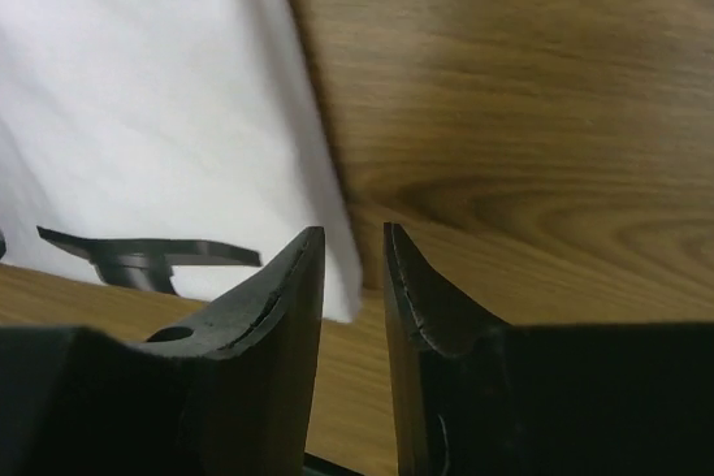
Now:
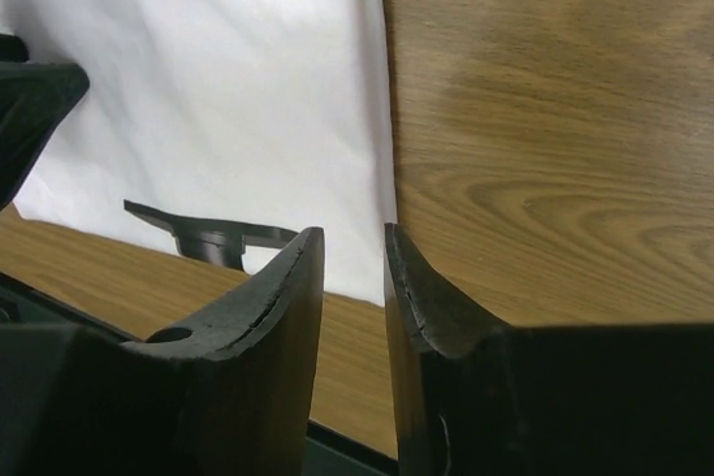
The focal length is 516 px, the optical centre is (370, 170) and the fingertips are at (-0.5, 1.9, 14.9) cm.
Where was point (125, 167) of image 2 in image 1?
[25, 189]
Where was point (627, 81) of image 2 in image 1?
[580, 38]
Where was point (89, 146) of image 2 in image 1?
out of view
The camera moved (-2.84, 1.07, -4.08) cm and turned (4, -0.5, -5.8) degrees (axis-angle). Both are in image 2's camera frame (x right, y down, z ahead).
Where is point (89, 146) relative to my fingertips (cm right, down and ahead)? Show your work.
Same point in image 1: out of view, so can't triangulate
Depth by eye ≈ 26.1 cm
Right of the camera ≈ -14.4 cm
Down from the camera ≈ -1.2 cm
Offset = (right, down, depth) - fingertips = (-14.4, -1.2, 26.1) - (-0.5, 1.9, 14.9) = (-13.9, -3.1, 11.2) cm
If I closed now, would that point be between the fingertips? no
